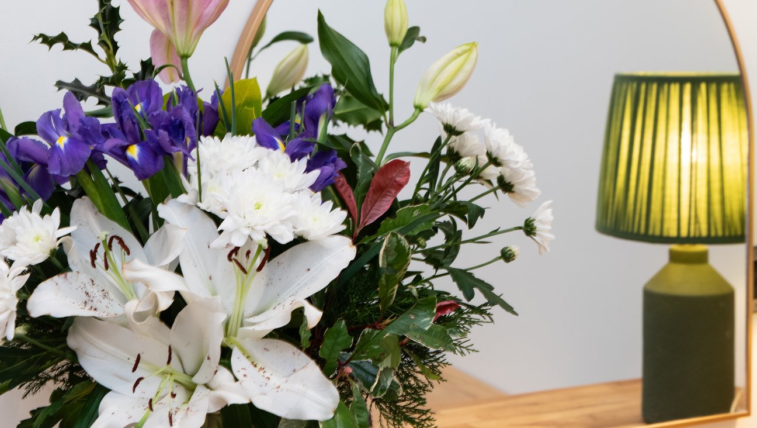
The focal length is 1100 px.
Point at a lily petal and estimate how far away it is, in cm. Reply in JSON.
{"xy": [294, 279], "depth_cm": 78.3}
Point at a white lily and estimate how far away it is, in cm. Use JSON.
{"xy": [264, 310], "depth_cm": 78.7}
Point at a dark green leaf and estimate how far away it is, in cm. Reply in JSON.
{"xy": [349, 65], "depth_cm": 98.7}
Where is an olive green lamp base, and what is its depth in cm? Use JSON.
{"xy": [687, 338], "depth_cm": 128.1}
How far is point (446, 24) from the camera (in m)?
1.125
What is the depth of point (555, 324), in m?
1.224
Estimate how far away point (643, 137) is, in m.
1.261
